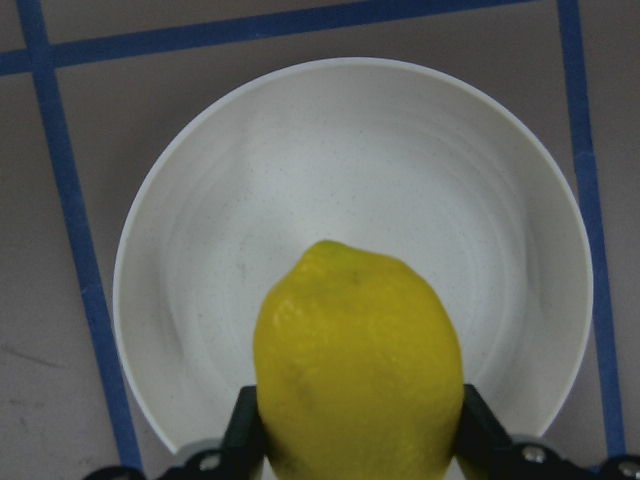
Operator: Find the depth of the surface at 574,190.
a. 217 millimeters b. 121 millimeters
Robot: a.
Operator: Find the depth of the surface at 583,141.
a. 215 millimeters b. 702 millimeters c. 388 millimeters
Robot: a.
Operator: Find the depth of the surface at 444,133.
a. 201 millimeters b. 116 millimeters
Robot: a.
Operator: Find the depth of the surface at 491,145.
a. 198 millimeters b. 447 millimeters c. 297 millimeters
Robot: a.
